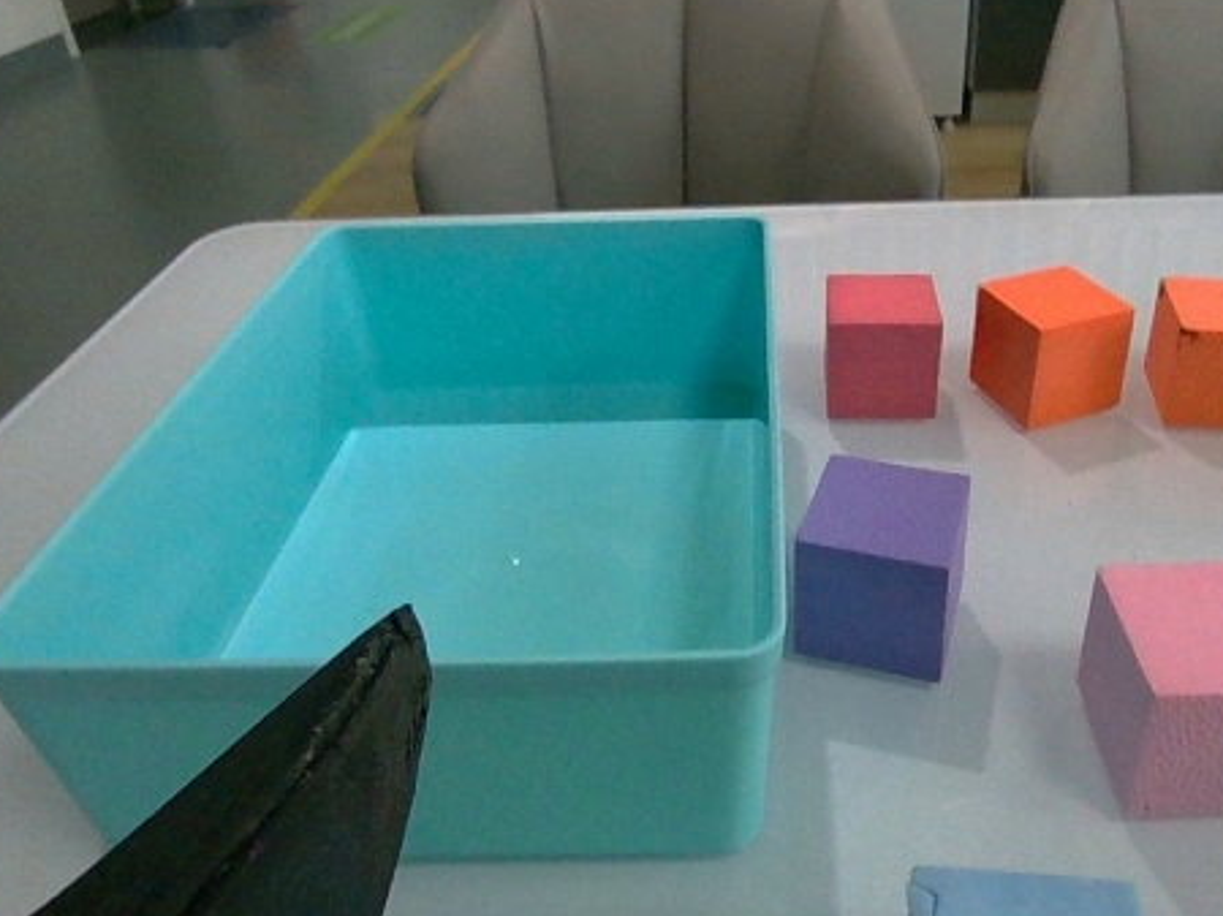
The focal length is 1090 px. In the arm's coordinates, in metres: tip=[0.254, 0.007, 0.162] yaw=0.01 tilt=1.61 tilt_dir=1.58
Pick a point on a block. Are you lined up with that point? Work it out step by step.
Block: at (1191, 650)
Where the gripper would land, going straight down: below the picture
Offset right in the picture ≈ 0.140 m
Offset up in the picture ≈ 0.186 m
Picture right, in the arm's axes = (cos(yaw), sin(yaw)) = (cos(0.01), sin(0.01)) = (1.000, 0.010)
Picture up, in the arm's axes = (-sin(yaw), cos(yaw)) = (-0.010, 1.000)
Move = offset right × picture right + offset up × picture up = 0.140 × (1.000, 0.010) + 0.186 × (-0.010, 1.000) = (0.138, 0.187) m
Target = tip + move = (0.254, 0.007) + (0.138, 0.187) = (0.392, 0.194) m
Length of the move = √(0.138² + 0.187²) = 0.232 m
Lined up (within 0.02 m)? 0.232 ≥ 0.02, so no
